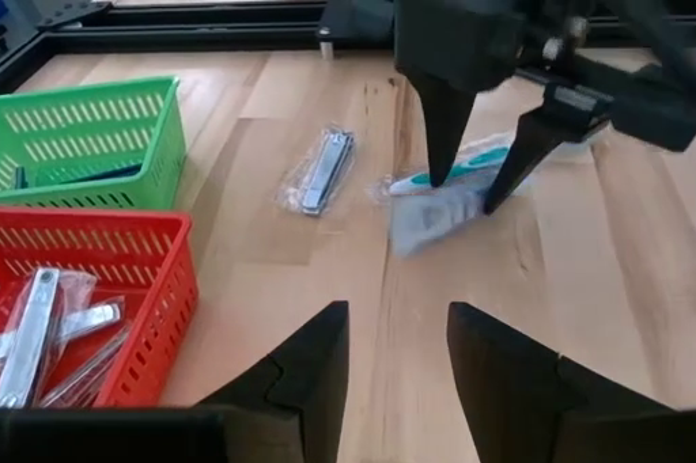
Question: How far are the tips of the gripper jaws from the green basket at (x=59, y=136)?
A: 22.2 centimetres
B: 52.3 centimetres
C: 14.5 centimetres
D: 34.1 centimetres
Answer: D

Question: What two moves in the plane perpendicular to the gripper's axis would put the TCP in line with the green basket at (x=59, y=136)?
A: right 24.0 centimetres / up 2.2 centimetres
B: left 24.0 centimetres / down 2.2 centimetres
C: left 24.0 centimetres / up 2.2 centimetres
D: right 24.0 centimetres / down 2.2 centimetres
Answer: C

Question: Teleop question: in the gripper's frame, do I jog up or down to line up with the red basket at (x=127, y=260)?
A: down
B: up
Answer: A

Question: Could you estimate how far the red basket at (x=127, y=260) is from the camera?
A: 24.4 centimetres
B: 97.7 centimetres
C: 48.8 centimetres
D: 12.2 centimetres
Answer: A

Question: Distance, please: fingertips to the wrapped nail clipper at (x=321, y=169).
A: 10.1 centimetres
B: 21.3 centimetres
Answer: B

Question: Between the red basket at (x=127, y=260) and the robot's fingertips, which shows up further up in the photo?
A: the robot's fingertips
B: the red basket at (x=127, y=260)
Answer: B

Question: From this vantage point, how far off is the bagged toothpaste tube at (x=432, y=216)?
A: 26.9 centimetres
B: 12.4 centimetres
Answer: A

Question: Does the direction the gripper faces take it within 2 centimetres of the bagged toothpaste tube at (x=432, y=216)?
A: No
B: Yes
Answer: A

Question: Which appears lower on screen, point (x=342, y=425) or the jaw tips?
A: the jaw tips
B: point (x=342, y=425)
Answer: B

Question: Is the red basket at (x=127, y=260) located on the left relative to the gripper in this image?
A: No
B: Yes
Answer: B

